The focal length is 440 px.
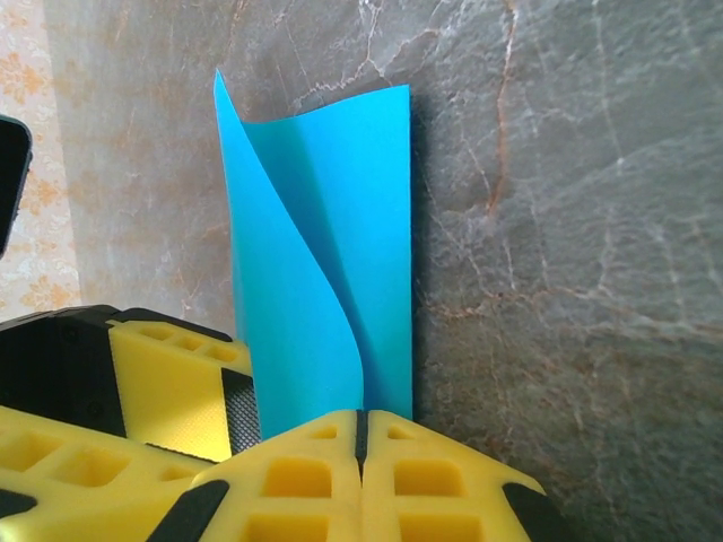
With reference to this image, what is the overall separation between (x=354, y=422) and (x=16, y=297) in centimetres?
67.1

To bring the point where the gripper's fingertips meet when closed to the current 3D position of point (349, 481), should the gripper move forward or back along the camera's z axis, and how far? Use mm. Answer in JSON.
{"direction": "back", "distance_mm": 29}

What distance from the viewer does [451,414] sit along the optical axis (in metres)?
0.085

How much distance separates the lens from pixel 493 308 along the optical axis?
75 millimetres

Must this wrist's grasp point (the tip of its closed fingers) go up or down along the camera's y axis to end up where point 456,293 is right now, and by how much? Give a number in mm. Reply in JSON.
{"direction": "up", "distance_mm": 31}

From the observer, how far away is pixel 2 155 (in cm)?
11.6

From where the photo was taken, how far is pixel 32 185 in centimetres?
57.4

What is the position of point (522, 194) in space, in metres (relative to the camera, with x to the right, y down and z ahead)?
(0.024, -0.011, 0.068)

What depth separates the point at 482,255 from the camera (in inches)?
2.95

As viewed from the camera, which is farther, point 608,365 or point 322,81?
point 322,81

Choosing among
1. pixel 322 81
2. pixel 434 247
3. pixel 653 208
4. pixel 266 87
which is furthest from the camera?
pixel 266 87

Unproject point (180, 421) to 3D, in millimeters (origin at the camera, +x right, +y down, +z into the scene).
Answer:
(-58, 48, 137)

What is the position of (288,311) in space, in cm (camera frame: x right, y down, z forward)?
(-1.9, 1.1, 10.9)

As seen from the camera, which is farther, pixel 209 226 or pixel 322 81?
pixel 209 226

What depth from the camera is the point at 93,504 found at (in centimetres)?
7.1

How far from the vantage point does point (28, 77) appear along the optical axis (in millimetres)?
561

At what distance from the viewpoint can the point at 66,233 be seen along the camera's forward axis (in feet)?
1.972

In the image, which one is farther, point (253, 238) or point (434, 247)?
point (253, 238)

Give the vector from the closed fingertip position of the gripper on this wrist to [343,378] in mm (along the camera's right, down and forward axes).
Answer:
(-5, -10, 7)

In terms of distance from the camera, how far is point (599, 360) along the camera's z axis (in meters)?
0.062

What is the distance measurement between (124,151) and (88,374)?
0.182 meters

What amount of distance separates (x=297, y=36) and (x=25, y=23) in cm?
65.8

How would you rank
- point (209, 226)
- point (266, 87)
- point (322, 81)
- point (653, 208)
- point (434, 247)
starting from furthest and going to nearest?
point (209, 226) > point (266, 87) > point (322, 81) > point (434, 247) > point (653, 208)

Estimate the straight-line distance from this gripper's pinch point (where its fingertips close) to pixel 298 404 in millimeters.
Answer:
25

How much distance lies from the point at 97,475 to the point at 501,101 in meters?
0.100

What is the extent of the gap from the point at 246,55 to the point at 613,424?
0.434ft

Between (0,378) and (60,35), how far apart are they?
445 millimetres
